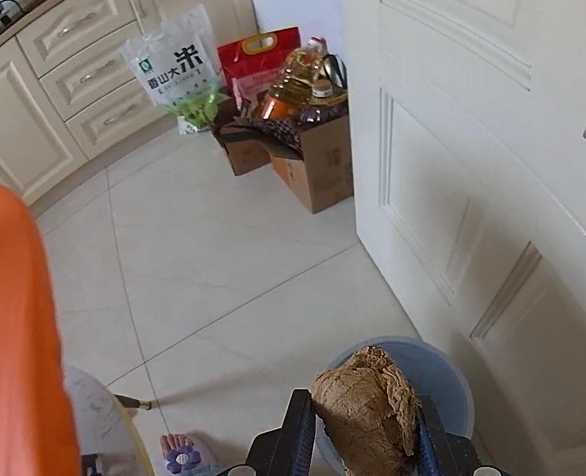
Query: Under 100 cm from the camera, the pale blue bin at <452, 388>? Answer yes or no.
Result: yes
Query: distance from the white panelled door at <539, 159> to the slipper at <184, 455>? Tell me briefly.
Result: It comes to 78.4 cm.
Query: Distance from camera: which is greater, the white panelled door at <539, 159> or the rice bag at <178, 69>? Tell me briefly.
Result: Probably the rice bag.
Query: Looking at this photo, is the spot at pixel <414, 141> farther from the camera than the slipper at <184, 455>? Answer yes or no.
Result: no
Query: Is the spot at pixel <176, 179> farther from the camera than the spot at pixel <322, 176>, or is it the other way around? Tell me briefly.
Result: Farther: the spot at pixel <176, 179>
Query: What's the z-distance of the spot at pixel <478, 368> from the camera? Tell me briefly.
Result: It's roughly 54.8 cm from the lens.
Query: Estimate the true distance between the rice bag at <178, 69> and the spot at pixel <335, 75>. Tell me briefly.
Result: Somewhere around 63.6 cm.
